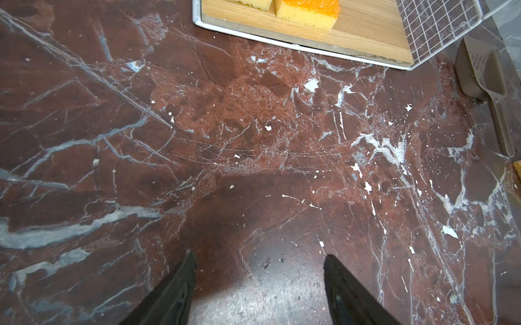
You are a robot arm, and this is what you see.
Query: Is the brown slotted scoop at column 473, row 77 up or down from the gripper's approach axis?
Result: Up
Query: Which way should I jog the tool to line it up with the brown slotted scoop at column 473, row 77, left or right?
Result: Right
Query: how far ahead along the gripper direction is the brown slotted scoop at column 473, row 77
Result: Approx. 25.7 centimeters
